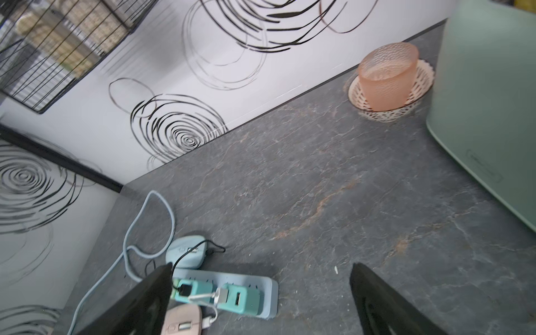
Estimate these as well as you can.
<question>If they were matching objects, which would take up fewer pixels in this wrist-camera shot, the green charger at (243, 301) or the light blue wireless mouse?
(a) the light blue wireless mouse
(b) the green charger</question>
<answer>a</answer>
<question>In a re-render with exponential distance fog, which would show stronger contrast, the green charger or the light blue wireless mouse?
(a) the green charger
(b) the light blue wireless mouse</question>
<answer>a</answer>
